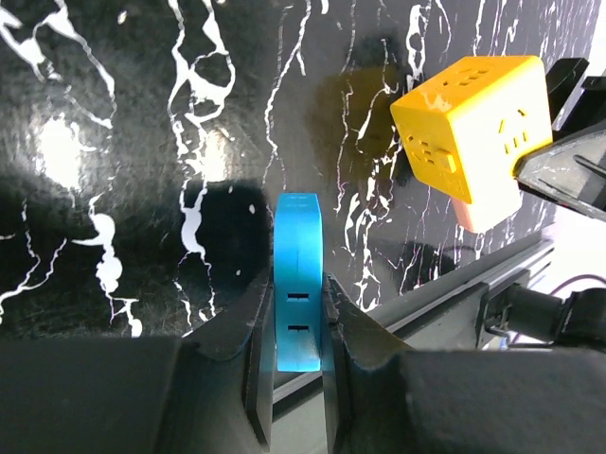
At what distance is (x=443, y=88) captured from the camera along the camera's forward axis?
20.2cm

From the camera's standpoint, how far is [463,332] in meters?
0.418

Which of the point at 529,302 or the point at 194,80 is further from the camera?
the point at 529,302

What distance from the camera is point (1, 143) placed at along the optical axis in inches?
4.00

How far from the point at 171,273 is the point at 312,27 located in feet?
0.424

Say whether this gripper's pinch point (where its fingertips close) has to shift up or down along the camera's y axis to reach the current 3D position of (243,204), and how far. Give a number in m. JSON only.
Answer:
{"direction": "up", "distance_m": 0.031}

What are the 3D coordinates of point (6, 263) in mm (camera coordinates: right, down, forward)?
(-88, 10, 108)

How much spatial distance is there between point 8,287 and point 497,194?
0.230m

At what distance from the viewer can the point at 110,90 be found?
4.64 inches

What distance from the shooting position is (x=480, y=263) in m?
0.446

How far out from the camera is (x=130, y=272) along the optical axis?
13.5 centimetres

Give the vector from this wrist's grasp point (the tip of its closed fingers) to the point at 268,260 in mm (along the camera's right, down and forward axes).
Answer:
(-16, -4, 34)

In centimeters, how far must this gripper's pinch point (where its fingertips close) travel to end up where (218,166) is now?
5.7

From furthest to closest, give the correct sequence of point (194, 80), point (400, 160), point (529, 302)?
point (529, 302)
point (400, 160)
point (194, 80)

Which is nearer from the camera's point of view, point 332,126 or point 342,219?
point 332,126

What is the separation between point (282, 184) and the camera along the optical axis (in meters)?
0.180

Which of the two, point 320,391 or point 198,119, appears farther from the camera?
point 320,391

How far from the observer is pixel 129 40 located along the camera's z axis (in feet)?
0.390

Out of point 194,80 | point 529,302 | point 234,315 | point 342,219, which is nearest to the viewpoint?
point 234,315

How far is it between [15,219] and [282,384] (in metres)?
0.168

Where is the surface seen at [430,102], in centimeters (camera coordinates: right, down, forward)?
(6.8, -6.9, 19.8)

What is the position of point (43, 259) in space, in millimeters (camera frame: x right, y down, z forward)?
(-82, 9, 114)

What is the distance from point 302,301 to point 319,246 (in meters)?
0.019

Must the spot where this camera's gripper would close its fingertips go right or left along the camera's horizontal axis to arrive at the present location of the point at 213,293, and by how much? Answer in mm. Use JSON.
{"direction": "left", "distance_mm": 38}

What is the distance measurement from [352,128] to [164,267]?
5.01 inches

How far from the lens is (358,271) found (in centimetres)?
24.3

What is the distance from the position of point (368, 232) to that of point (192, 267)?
0.414 feet
